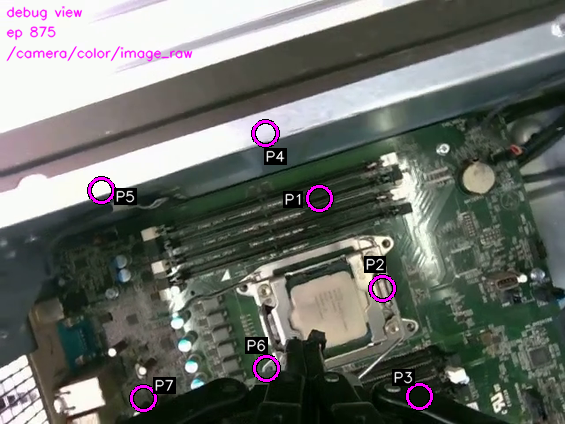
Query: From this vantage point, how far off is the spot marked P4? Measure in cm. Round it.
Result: ~7 centimetres
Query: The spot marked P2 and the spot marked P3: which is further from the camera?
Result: the spot marked P2
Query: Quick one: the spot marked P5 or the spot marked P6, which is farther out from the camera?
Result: the spot marked P6
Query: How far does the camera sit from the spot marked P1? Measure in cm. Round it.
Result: ~22 centimetres
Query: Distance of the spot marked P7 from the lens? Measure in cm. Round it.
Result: ~23 centimetres
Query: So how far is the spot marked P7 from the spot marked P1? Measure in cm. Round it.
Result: ~17 centimetres
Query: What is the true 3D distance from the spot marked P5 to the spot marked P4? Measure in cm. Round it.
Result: ~4 centimetres
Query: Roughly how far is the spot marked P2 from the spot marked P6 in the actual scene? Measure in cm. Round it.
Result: ~9 centimetres
